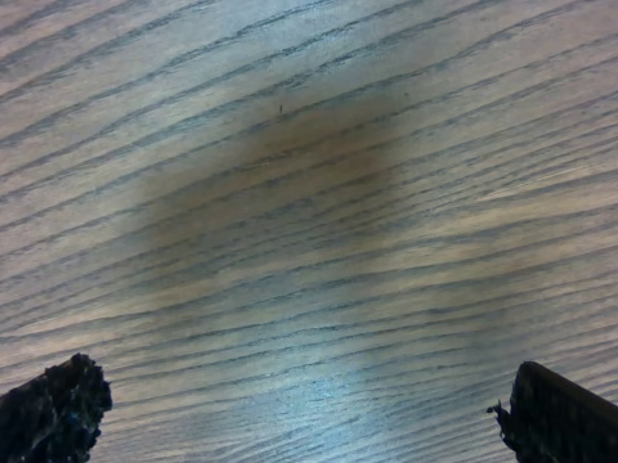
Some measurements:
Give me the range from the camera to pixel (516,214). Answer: Looks like 0.147 metres.
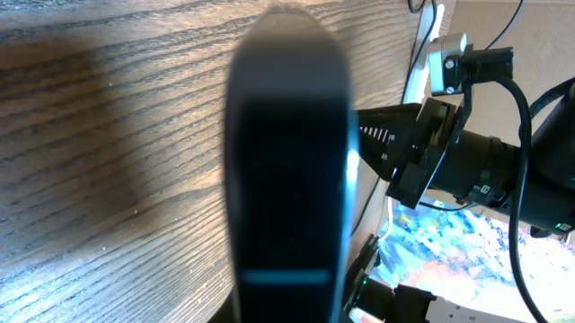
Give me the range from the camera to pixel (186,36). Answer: Looks like 0.131 metres.
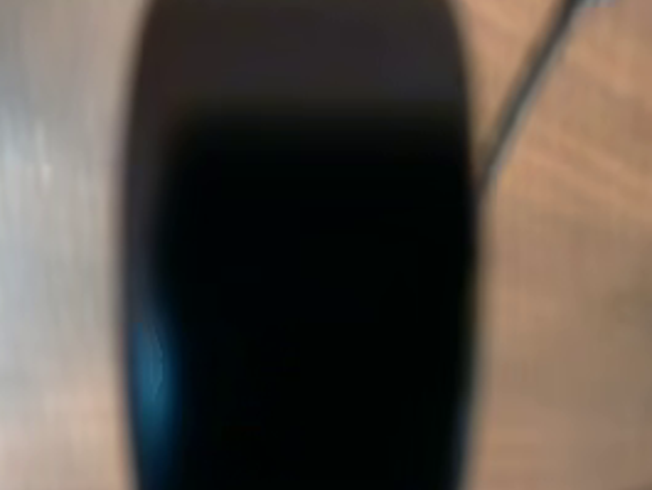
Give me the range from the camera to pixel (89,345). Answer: Looks like 0.235 metres.
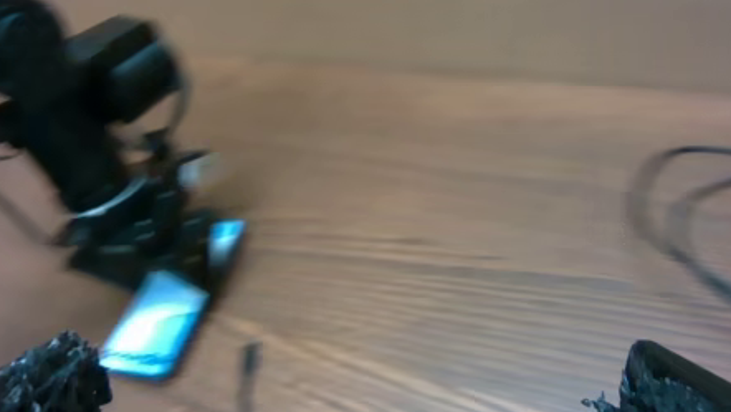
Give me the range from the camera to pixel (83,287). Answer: Looks like 0.529 metres.
